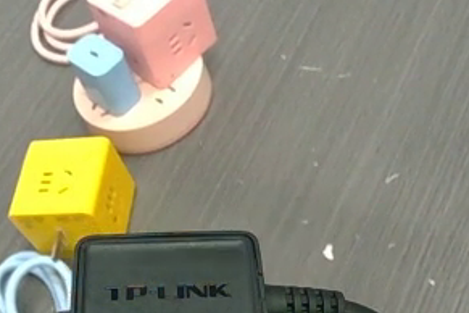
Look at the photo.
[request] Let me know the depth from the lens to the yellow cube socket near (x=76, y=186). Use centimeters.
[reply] Approx. 43.4 centimeters
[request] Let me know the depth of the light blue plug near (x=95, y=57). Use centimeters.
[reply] Approx. 47.0 centimeters
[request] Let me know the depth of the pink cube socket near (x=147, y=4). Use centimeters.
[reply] Approx. 45.5 centimeters
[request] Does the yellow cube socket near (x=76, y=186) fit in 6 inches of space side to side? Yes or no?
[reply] Yes
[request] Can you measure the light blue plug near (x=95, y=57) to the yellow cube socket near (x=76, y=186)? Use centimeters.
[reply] Approx. 9.7 centimeters
